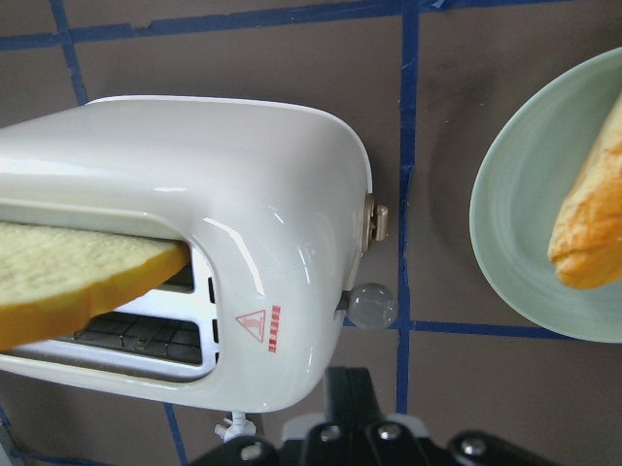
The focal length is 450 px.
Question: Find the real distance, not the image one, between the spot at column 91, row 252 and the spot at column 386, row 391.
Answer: ~12.3 in.

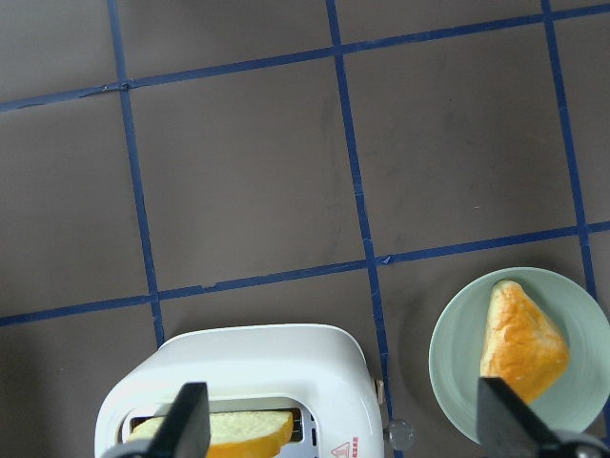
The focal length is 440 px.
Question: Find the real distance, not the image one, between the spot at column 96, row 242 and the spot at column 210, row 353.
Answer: ~8.2 in.

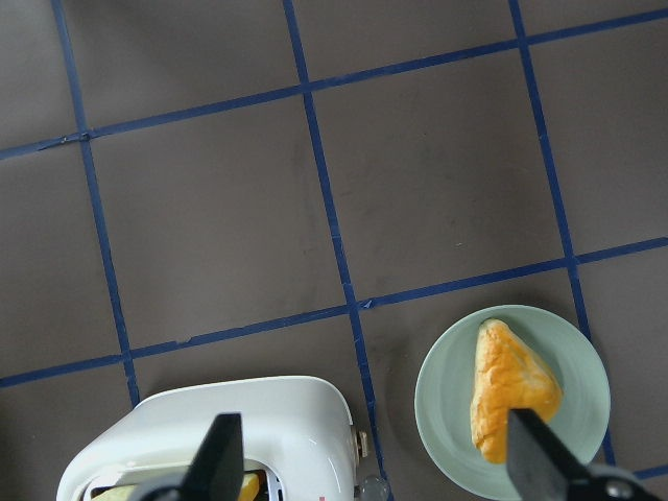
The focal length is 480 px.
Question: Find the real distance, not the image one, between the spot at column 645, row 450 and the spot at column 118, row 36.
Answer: ~28.5 in.

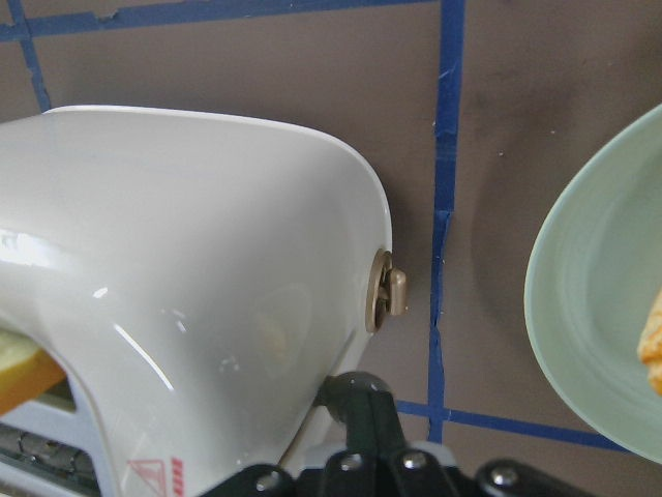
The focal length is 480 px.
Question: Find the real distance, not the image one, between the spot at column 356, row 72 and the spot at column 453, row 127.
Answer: ~2.1 in.

